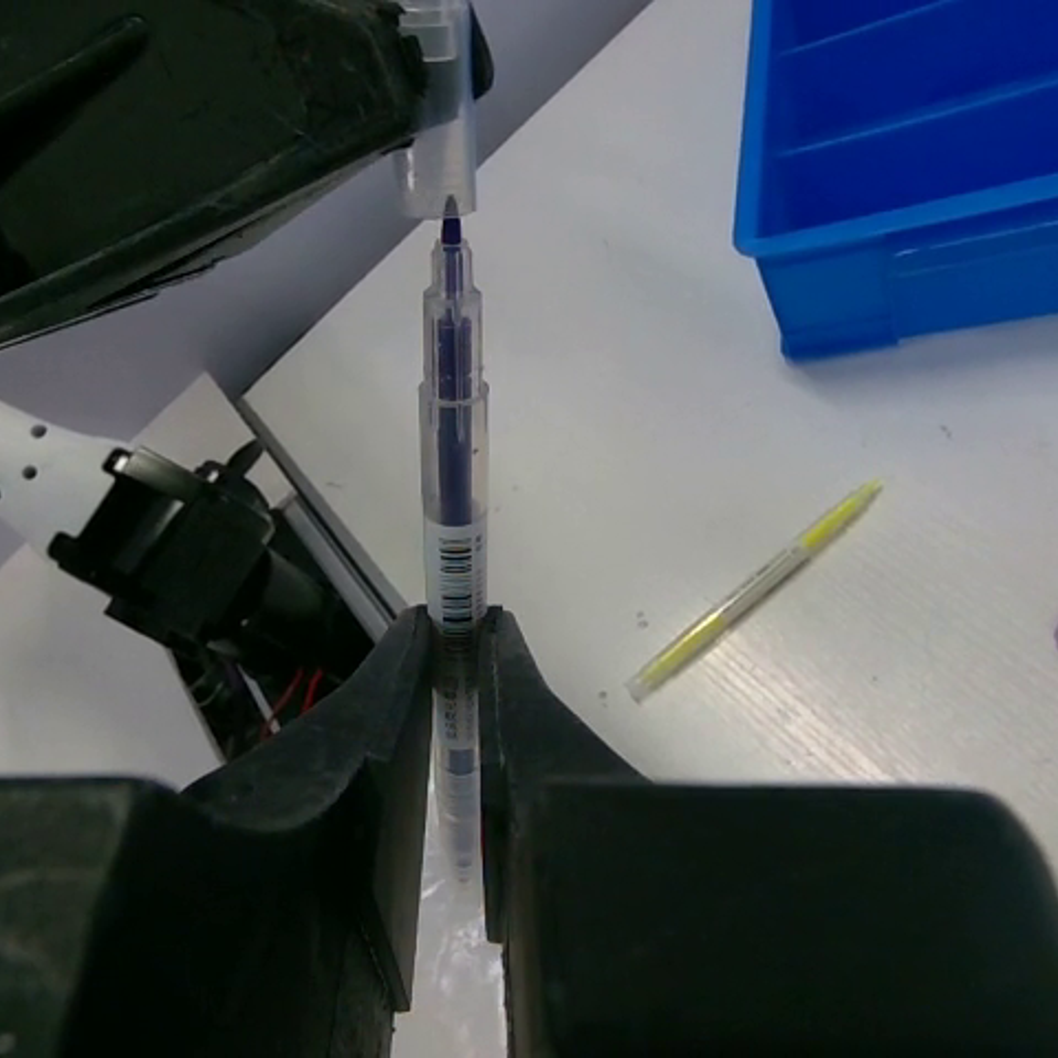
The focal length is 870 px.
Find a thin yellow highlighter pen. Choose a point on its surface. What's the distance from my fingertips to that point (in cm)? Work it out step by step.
Where the fingertips would meet: pixel (456, 633), depth ≈ 14.9 cm
Thin yellow highlighter pen: pixel (695, 640), depth ≈ 38.7 cm
Ahead = object depth − fingertip depth = 38.7 − 14.9 = 23.8 cm
Right of the fingertips ≈ 9.7 cm
Down from the fingertips ≈ 3.4 cm
Total distance = √(ahead² + right² + down²) = √(23.8² + 9.7² + 3.4²) = 25.9 cm
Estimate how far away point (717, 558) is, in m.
0.405
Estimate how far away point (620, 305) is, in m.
0.522
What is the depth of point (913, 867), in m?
0.032
